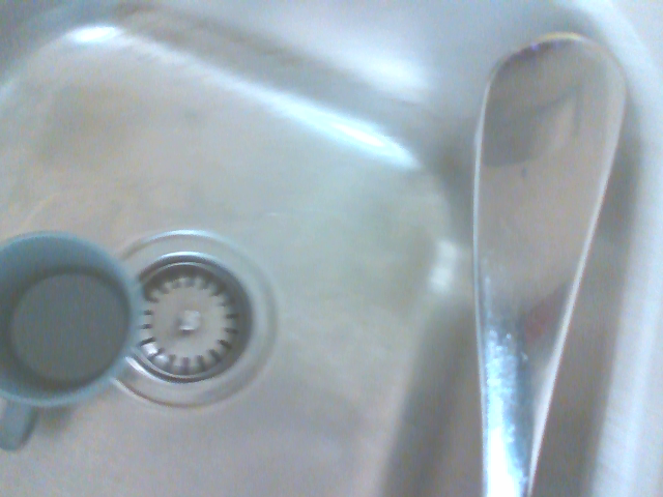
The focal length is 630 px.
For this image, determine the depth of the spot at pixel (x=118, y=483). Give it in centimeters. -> 37.7
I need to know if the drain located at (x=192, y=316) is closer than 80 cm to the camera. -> Yes
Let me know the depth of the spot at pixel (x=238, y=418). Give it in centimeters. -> 40.0
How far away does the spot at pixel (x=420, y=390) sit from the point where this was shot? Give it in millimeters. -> 419
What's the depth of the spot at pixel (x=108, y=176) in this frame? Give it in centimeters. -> 41.7
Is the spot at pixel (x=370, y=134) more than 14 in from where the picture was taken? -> Yes
